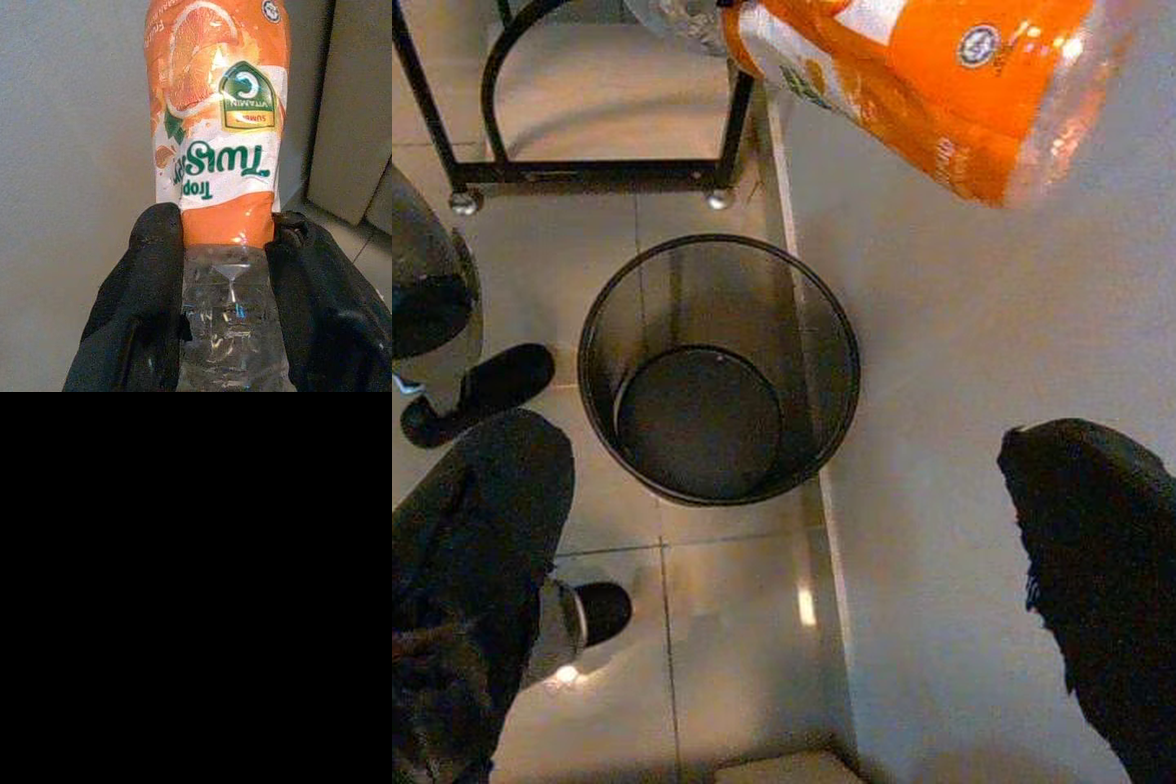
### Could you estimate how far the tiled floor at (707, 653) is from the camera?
about 71.8 cm

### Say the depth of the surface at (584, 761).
about 68.4 cm

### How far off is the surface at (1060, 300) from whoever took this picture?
about 33.3 cm

